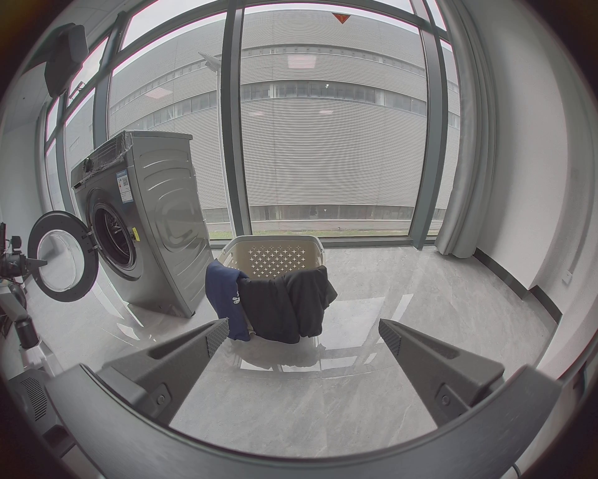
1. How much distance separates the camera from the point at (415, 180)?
1129 millimeters.
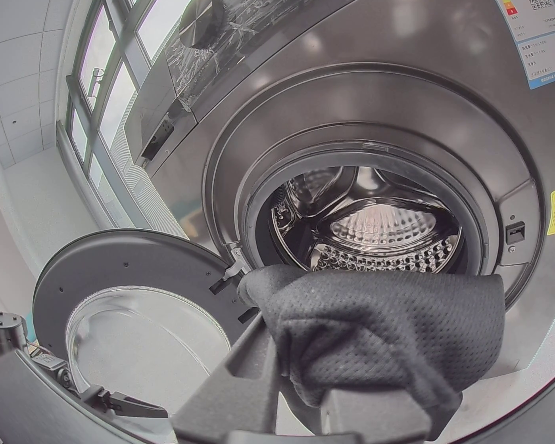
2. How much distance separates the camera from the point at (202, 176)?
281 millimeters.
